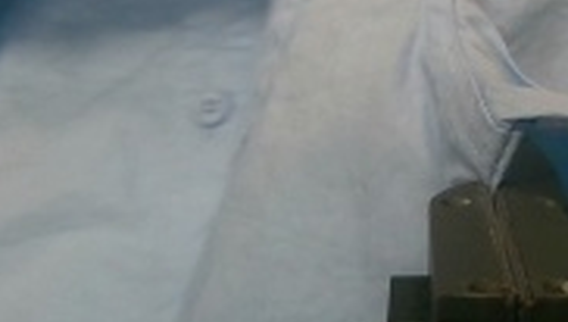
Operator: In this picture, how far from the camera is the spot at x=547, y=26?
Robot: 6.1 inches, roughly.
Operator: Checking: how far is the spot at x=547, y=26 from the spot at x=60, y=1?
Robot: Straight line: 6.5 inches.
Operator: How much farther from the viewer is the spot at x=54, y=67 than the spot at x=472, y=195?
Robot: Looks like 5.7 inches.
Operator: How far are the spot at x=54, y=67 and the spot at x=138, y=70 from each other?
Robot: That's roughly 1.3 inches.
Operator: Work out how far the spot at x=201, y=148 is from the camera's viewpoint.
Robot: Roughly 7.9 inches.
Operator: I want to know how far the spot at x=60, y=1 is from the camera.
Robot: 9.8 inches.
